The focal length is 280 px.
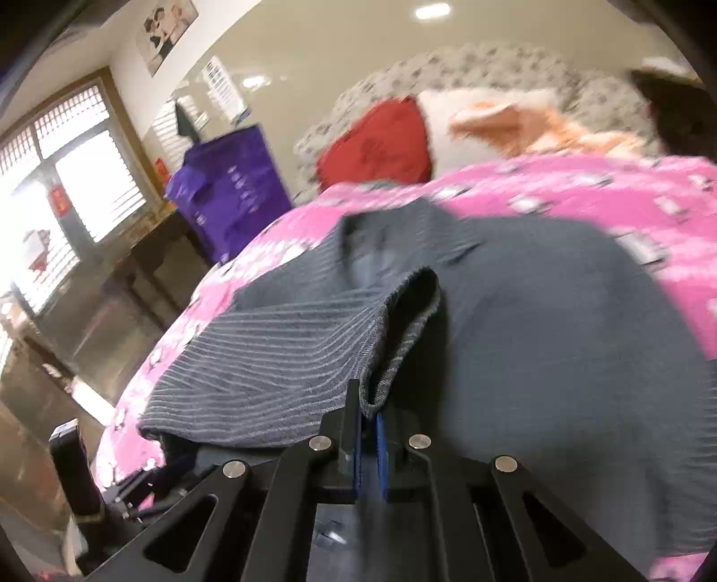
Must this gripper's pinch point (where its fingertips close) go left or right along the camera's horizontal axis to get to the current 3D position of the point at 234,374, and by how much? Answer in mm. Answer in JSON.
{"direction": "left", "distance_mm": 103}

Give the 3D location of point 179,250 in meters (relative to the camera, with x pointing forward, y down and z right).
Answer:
(2.178, -0.628, -1.734)

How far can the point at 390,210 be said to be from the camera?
0.290 meters

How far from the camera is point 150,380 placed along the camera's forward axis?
35.9cm

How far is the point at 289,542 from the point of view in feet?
0.137

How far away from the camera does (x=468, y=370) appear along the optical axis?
16.7 cm

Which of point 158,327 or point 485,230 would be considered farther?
point 158,327

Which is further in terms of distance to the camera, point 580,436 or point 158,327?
point 158,327

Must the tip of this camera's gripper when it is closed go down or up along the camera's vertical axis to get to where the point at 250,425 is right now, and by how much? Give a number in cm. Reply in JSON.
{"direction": "down", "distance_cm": 3.7}

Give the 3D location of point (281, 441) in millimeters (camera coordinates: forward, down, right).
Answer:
(150, 76, -48)

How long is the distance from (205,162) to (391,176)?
1.657 ft

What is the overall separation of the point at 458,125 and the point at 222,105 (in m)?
1.535

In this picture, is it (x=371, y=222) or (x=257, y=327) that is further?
(x=371, y=222)

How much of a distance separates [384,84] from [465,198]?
29.04 inches

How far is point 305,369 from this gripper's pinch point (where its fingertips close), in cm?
6.1

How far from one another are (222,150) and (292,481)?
756 millimetres

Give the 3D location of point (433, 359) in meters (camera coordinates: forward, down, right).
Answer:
(0.178, 0.029, 0.048)

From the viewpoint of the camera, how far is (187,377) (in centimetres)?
21.5

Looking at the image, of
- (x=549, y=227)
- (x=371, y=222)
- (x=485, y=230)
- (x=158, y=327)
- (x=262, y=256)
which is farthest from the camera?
(x=158, y=327)

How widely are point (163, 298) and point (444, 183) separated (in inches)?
66.71

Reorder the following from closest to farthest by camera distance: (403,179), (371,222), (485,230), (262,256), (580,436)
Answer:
(580,436) → (485,230) → (371,222) → (262,256) → (403,179)

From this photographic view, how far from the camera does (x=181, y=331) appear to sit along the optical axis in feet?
1.362

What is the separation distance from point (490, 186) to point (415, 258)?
0.584ft

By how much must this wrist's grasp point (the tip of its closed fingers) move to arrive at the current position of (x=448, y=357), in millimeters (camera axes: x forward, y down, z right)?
(47, -8, 57)

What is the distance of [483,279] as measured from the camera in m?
0.193

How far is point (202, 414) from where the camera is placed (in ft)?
0.601

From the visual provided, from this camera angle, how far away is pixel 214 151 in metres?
0.540
